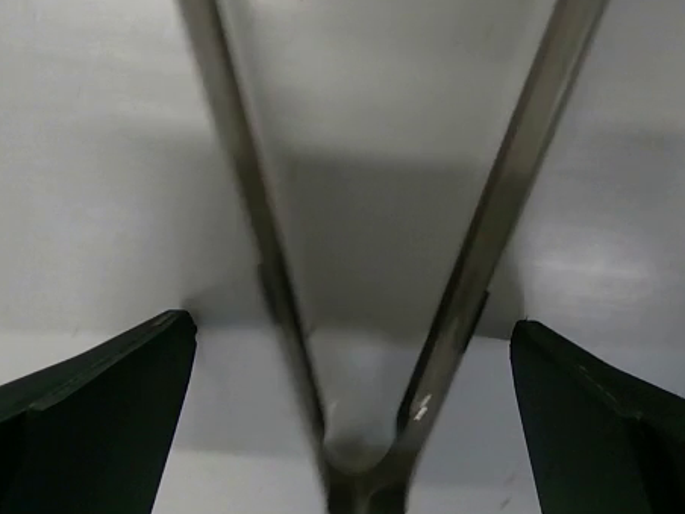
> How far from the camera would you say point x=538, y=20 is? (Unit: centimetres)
Point x=538, y=20 sits about 11.8 cm away.
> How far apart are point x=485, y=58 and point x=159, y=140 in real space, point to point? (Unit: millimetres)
It comes to 72 mm.
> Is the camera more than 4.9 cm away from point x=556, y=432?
yes
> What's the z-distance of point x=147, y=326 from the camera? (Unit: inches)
Somewhere near 5.4 in.
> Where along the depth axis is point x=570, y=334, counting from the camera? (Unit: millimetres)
148 mm, roughly.
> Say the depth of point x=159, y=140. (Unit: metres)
0.133 m.
